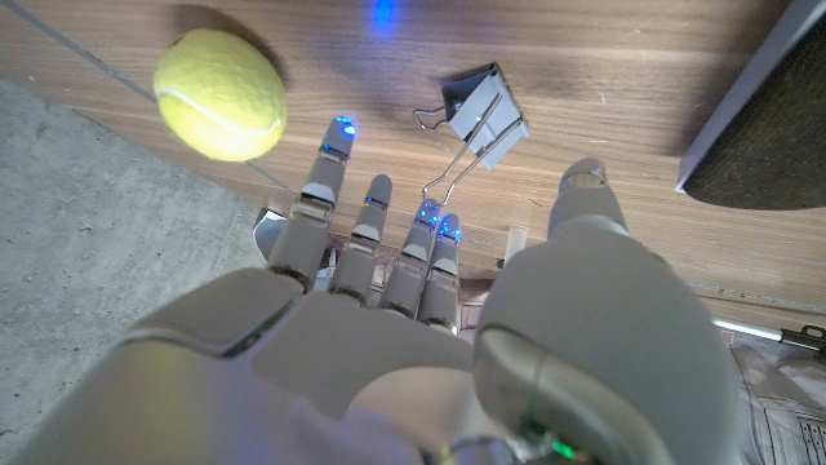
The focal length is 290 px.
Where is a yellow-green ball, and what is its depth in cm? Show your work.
Pixel: (221, 94)
Opposite edges: (179, 138), (262, 55)
Apparent size = √((262 − 179)² + (138 − 55)²) = 117 px
Real size ≈ 6.3 cm
Distance from the camera = focal length × real size ÷ apparent size = 290 × 6.3 ÷ 117 = 15.6 cm
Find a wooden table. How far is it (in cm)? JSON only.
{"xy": [620, 65], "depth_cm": 12.6}
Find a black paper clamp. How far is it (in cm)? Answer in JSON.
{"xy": [485, 109], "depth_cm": 15.8}
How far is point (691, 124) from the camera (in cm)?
14.6
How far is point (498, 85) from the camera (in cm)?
14.8
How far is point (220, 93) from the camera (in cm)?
14.8
